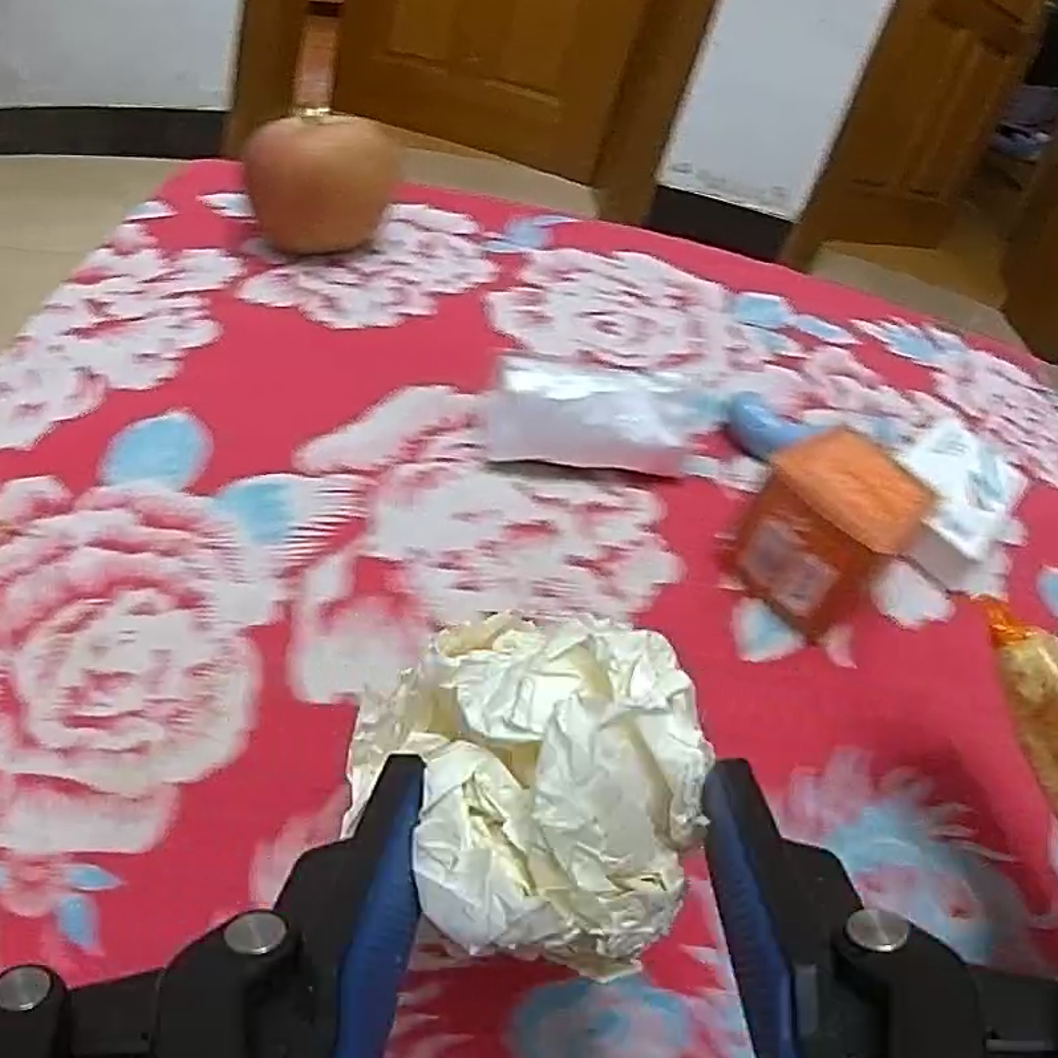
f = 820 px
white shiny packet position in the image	(590, 416)
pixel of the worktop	(85, 648)
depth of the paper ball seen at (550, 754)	4 inches.
